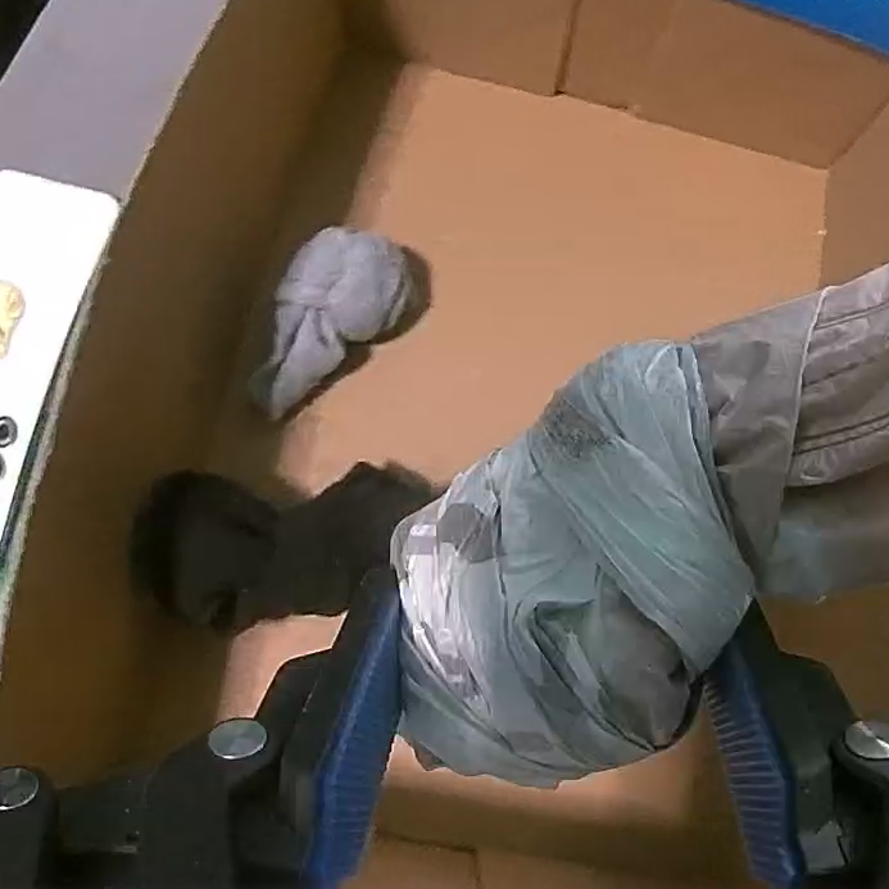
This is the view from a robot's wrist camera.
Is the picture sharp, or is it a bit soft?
It is a bit soft and grainy, though the main shapes are still clear.
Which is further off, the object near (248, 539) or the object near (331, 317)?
object near (331, 317)
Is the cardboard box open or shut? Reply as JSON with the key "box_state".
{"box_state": "open"}
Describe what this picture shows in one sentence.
Over a cardboard box holding a bunched pale grey cloth, a gripper with blue-lined jaws is around a crumpled bundle wrapped in greenish-grey plastic.
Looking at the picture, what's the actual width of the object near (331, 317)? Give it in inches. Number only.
2.5
